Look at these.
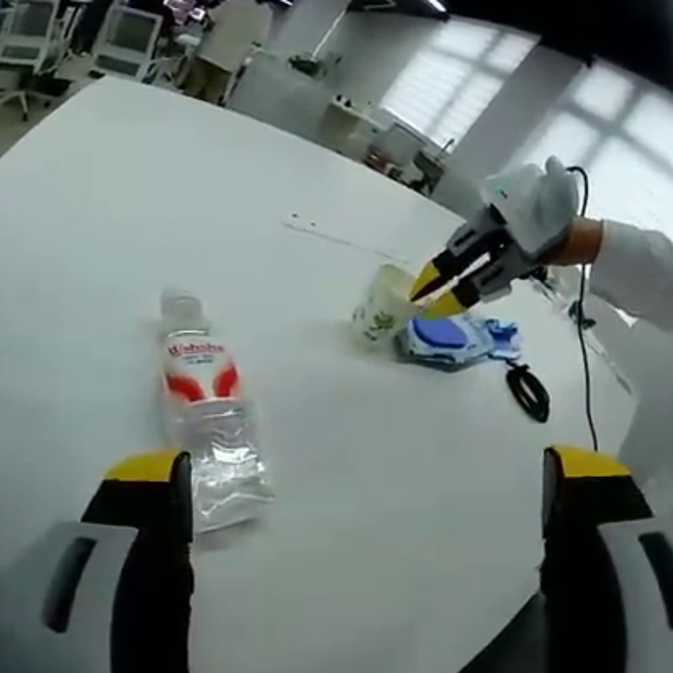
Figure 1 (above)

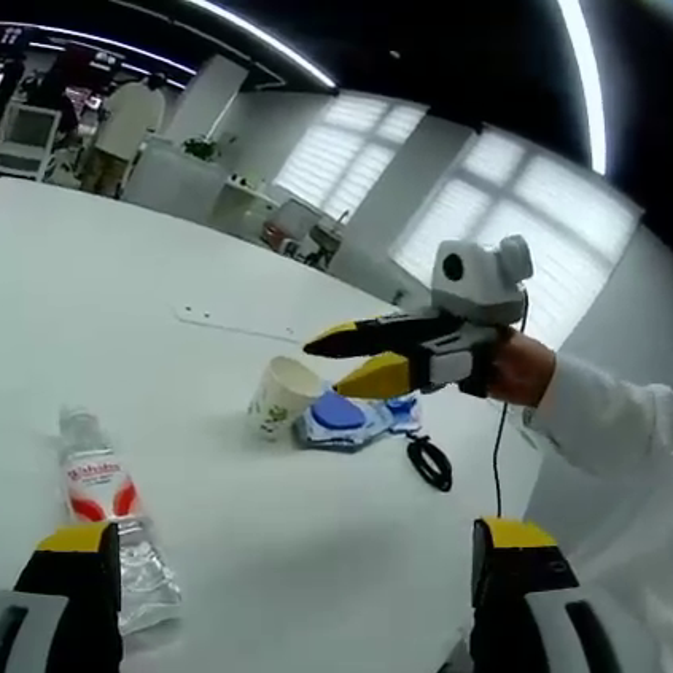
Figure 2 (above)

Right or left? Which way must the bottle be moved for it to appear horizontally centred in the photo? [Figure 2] right
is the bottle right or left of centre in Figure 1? left
